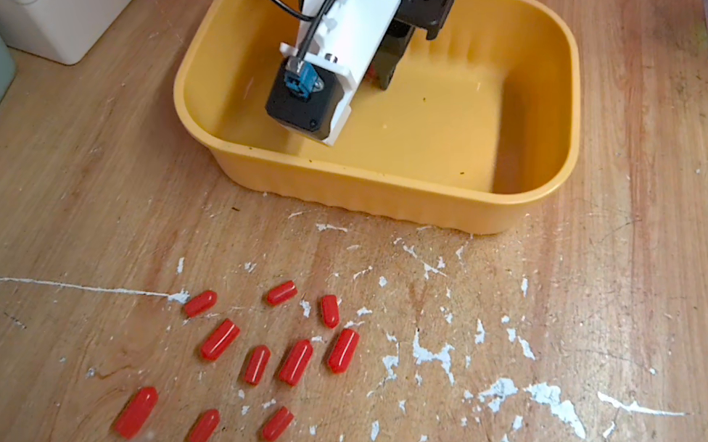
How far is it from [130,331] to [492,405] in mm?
215

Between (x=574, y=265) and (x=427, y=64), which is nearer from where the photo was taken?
(x=574, y=265)

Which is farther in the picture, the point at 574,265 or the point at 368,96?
the point at 368,96

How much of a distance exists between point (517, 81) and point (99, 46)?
1.091 feet

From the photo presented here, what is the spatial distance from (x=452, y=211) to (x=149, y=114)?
0.767 ft

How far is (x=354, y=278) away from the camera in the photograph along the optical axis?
0.312 meters

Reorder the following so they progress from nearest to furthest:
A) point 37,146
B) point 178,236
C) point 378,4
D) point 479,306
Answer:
point 378,4 → point 479,306 → point 178,236 → point 37,146

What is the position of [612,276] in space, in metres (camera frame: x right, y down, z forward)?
(0.170, 0.033, 0.309)

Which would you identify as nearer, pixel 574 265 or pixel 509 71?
pixel 574 265

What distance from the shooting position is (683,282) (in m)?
0.306

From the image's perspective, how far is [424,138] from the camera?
1.167 feet

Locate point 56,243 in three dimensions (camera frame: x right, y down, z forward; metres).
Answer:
(-0.187, 0.012, 0.326)

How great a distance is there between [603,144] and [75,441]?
1.249 ft

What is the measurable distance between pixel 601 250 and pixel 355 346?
0.571ft

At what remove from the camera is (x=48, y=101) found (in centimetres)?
37.6

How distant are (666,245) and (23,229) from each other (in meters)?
0.423

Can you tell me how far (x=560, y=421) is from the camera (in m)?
0.273

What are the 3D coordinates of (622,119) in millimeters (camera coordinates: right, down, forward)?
(211, -75, 365)

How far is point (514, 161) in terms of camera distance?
13.56 inches

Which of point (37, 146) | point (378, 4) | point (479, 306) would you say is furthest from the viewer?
point (37, 146)

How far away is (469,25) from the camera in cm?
35.9

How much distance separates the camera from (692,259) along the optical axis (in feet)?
1.027

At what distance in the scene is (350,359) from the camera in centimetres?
28.5
